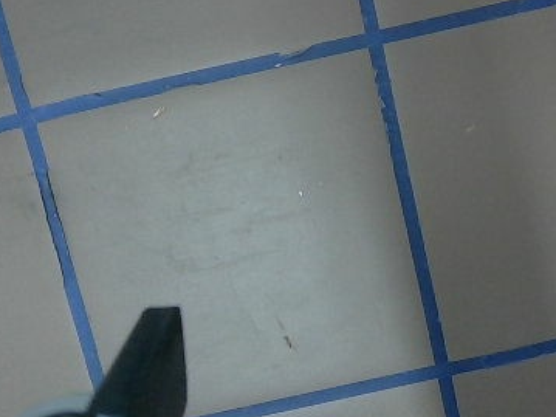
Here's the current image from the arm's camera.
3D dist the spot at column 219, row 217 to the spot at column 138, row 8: 151 mm.
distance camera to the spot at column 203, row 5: 477 mm.
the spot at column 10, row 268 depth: 530 mm.
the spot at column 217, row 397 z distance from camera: 539 mm.
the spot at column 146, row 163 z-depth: 505 mm.
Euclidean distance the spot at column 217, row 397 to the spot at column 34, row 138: 221 mm.
